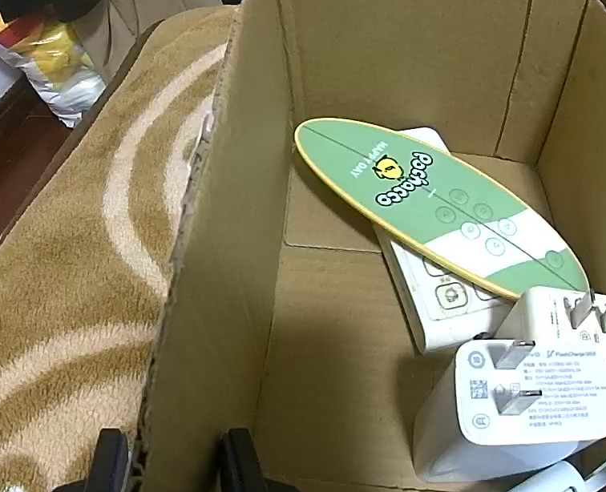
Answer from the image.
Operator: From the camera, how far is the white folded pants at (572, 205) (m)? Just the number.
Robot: White folded pants not visible.
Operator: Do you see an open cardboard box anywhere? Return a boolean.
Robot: True
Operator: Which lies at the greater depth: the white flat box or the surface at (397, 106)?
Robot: surface at (397, 106)
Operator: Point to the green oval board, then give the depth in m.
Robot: (437, 203), 0.199 m
